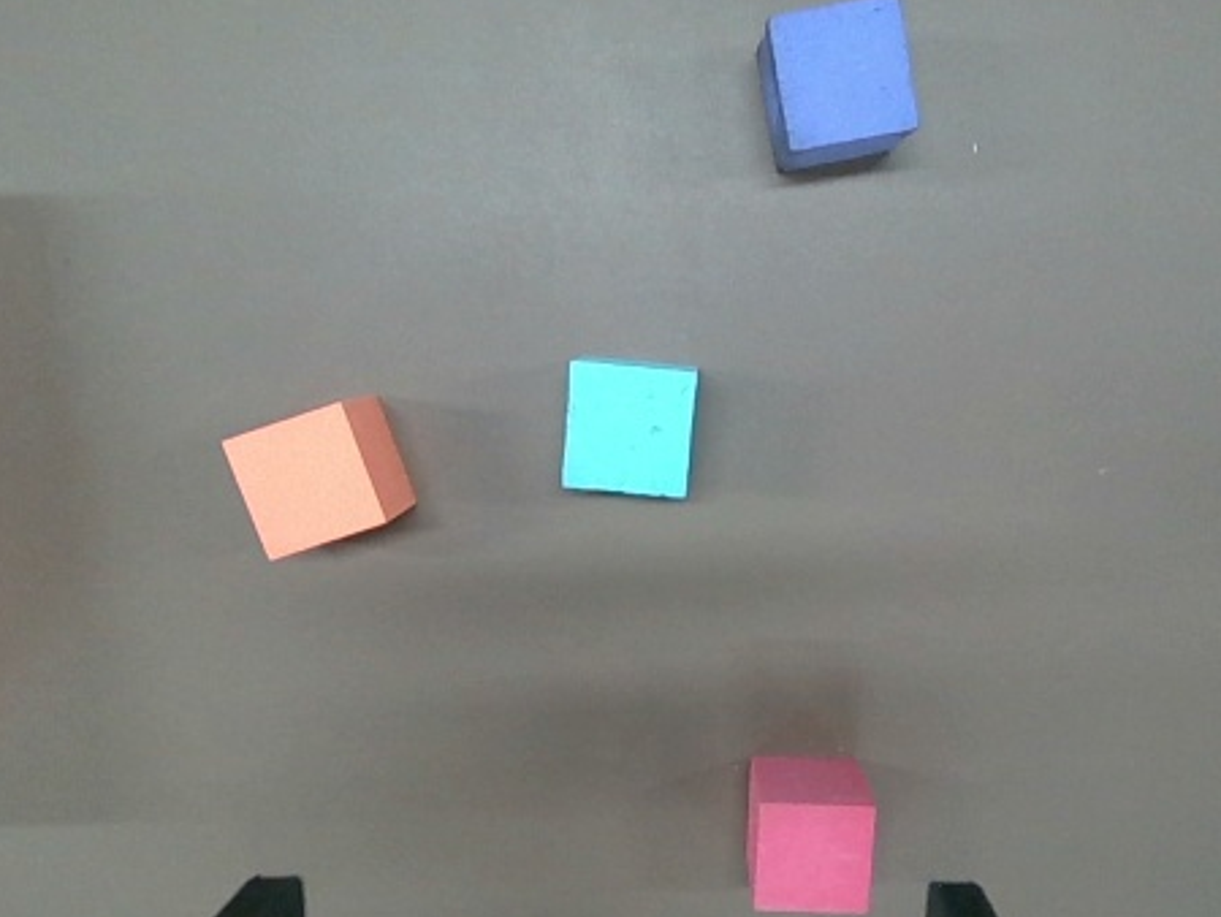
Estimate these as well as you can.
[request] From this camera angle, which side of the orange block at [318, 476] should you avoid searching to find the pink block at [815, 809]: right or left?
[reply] left
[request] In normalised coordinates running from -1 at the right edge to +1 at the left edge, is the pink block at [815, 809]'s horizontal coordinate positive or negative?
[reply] negative
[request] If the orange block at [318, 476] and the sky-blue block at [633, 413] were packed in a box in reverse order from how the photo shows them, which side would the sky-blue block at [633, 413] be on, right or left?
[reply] left
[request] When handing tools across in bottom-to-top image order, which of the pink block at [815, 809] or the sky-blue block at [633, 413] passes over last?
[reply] the sky-blue block
